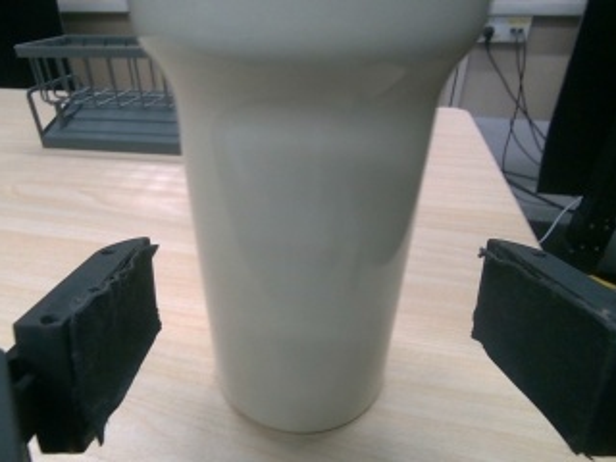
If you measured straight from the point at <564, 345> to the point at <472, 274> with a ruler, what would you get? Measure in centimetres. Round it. 23 centimetres.
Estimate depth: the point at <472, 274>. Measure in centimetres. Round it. 30 centimetres.
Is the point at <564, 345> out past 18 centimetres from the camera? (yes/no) No.
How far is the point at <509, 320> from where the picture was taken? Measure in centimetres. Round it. 9 centimetres.
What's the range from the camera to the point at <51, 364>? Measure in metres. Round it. 0.06 metres.
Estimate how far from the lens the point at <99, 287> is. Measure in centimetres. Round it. 7 centimetres.
